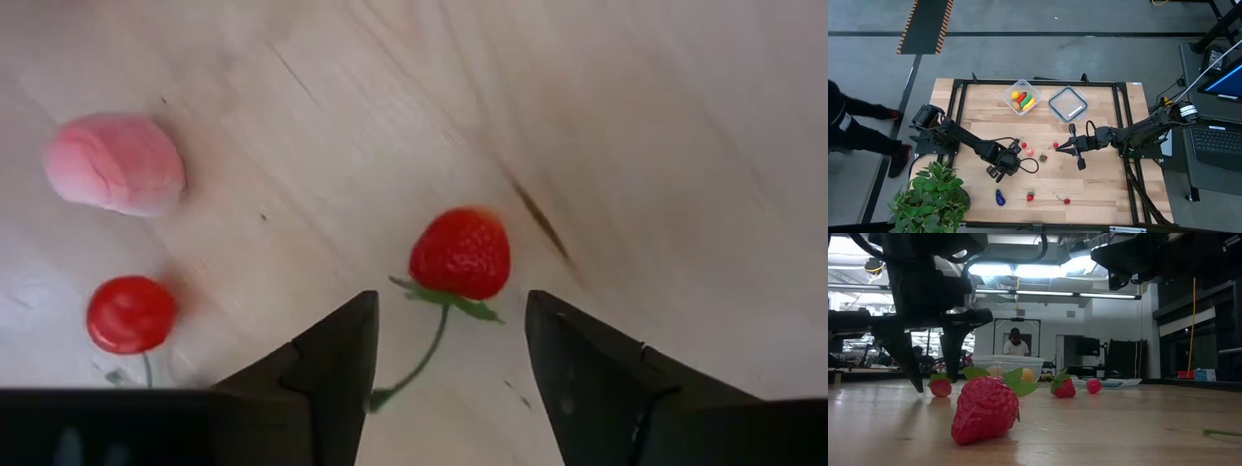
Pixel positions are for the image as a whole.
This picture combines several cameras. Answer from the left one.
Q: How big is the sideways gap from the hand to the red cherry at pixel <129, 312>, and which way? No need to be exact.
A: The side offset from the fingertips to the red cherry at pixel <129, 312> works out to 100mm left.
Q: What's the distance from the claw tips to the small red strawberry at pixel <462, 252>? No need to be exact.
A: From the end effector fingertips to the small red strawberry at pixel <462, 252> it is 19mm.
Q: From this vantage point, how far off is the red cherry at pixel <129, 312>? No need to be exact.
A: The distance from the camera to the red cherry at pixel <129, 312> is 130mm.
